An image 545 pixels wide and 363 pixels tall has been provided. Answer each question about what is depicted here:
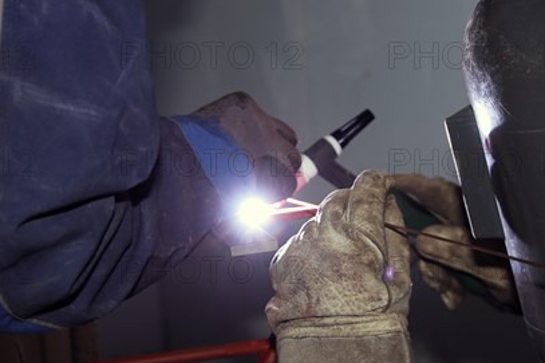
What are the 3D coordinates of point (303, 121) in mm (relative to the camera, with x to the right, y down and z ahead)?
(80, -156, 2252)

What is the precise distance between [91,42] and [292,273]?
43cm

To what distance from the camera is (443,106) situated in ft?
6.83

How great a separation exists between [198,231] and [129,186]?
1.05 ft

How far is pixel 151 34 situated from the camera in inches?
93.6

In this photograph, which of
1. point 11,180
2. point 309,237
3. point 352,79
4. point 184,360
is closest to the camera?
point 11,180

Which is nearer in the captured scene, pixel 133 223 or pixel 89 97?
pixel 89 97

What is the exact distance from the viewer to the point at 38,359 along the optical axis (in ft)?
6.21

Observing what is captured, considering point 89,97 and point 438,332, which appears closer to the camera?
point 89,97

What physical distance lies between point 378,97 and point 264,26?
361 millimetres

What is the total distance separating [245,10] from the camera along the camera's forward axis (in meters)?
2.28

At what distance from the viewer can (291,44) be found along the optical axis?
2.24 metres

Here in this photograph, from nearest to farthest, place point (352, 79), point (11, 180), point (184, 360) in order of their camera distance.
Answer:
point (11, 180) → point (184, 360) → point (352, 79)

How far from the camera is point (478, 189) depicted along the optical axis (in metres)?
1.32

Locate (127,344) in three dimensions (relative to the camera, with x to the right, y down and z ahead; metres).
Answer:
(-0.42, 0.48, 2.52)

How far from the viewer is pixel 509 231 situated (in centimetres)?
126

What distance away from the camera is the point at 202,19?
2.34 metres

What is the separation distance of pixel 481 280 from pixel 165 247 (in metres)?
0.55

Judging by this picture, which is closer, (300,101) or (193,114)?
(193,114)

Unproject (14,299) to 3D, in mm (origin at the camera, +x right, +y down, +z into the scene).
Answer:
(-303, 138, 1009)

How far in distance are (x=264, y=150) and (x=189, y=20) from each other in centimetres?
100

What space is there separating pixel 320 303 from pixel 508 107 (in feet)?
1.22

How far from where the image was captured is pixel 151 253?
1250 millimetres
